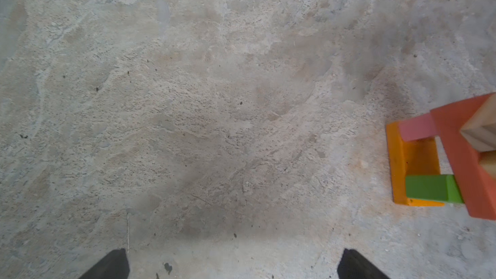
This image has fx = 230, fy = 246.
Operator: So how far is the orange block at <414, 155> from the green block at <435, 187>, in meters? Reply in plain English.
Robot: From the orange block at <414, 155> to the green block at <435, 187> it is 0.032 meters.
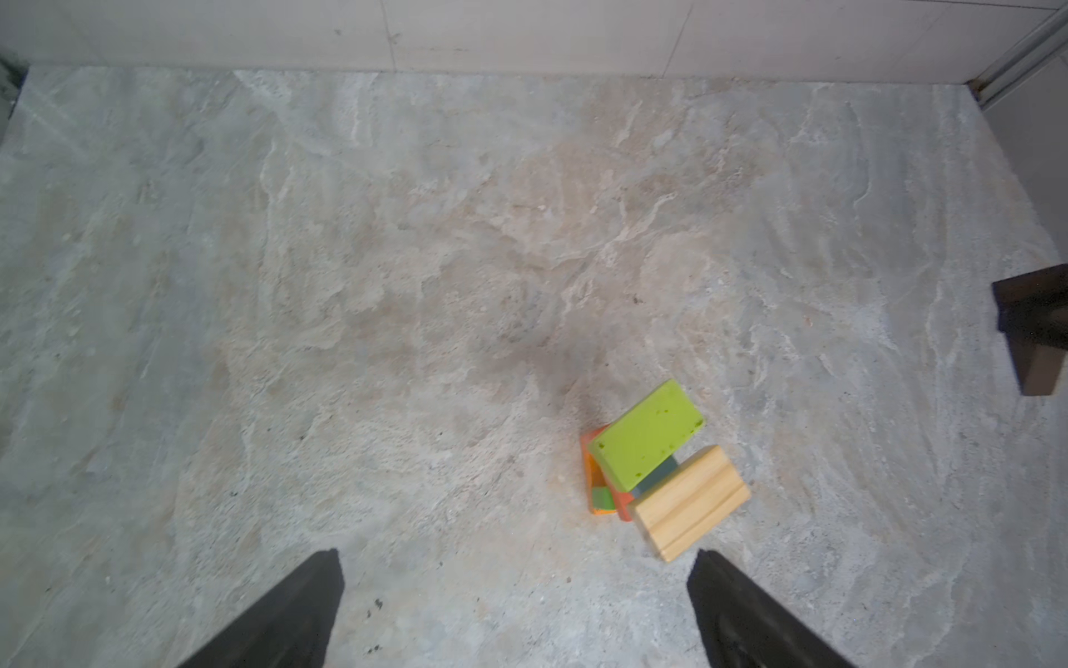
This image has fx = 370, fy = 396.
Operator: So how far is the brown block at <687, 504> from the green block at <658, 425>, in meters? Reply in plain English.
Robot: From the brown block at <687, 504> to the green block at <658, 425> it is 0.040 meters.
